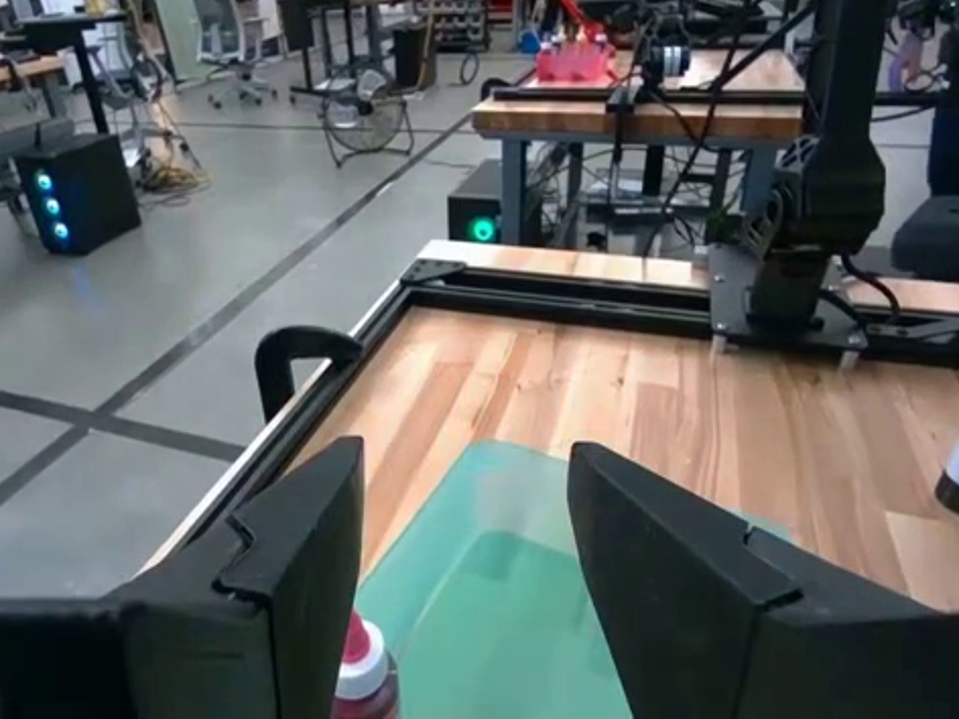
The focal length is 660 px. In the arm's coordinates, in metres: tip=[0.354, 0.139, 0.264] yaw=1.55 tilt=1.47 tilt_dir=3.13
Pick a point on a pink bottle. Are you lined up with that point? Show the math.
Pink bottle: pixel (366, 691)
Spot straight below the gripper: below the image
Gap right in the image ≈ -0.045 m
Gap up in the image ≈ 0.087 m
Image right, in the arm's axes = (cos(yaw), sin(yaw)) = (cos(1.55), sin(1.55)) = (0.021, 1.000)
Image up, in the arm's axes = (-sin(yaw), cos(yaw)) = (-1.000, 0.021)
Move = gap right × image right + gap up × image up = -0.045 × (0.021, 1.000) + 0.087 × (-1.000, 0.021) = (-0.088, -0.043) m
New position = tip + move = (0.354, 0.139) + (-0.088, -0.043) = (0.266, 0.096) m
Distance to move = √((-0.088)² + (-0.043)²) = 0.098 m
Lined up (within 0.02 m)? 0.098 ≥ 0.02, so no
